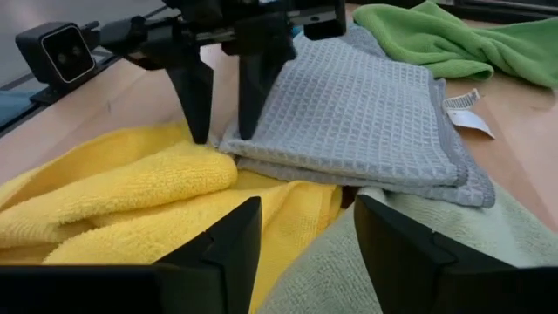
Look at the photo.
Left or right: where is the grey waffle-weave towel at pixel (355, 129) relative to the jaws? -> Right.
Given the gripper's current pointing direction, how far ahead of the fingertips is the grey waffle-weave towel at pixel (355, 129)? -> 10.2 centimeters.
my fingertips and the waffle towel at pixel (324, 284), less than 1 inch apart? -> No.
